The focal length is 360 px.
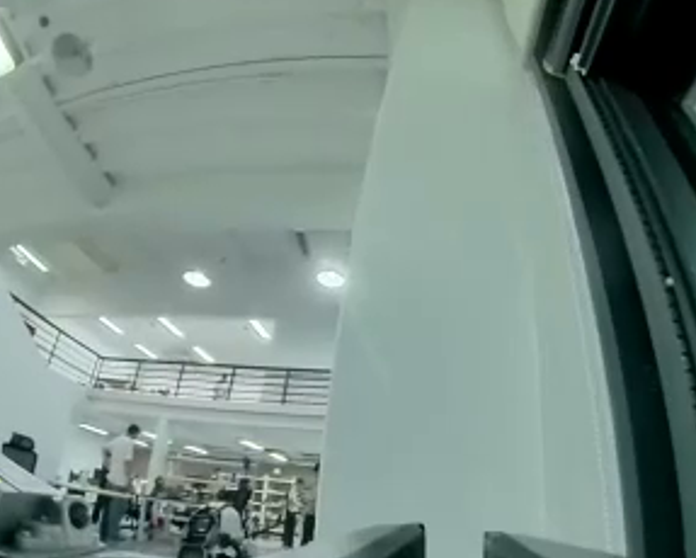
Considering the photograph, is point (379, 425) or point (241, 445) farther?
point (241, 445)

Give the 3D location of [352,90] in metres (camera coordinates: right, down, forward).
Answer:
(-0.008, -0.750, 1.465)

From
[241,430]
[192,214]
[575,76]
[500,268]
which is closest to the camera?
[500,268]

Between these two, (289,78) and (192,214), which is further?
(192,214)

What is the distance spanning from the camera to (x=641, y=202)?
0.940ft

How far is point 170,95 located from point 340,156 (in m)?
0.80

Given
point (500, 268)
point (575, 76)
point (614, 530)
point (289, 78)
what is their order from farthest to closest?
point (289, 78) > point (575, 76) > point (500, 268) > point (614, 530)

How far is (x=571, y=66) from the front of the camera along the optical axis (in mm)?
443

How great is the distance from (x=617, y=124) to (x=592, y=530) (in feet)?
1.44

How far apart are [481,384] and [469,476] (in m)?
0.08

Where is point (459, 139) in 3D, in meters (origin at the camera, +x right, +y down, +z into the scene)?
(0.133, -0.181, 0.450)

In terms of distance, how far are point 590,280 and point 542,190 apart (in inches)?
5.15

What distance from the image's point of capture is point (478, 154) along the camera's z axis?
0.43 m

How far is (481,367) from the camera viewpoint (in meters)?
0.28

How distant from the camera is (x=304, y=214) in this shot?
1.82 meters

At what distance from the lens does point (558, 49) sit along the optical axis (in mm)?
448

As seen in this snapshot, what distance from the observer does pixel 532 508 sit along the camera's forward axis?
0.21m

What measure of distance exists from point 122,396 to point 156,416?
0.48 metres

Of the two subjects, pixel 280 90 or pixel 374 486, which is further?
pixel 280 90

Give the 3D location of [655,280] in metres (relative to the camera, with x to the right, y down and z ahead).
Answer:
(0.257, -0.010, 0.243)

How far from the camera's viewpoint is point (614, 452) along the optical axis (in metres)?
0.22

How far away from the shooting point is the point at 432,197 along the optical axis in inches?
15.61

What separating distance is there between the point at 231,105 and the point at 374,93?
615 mm
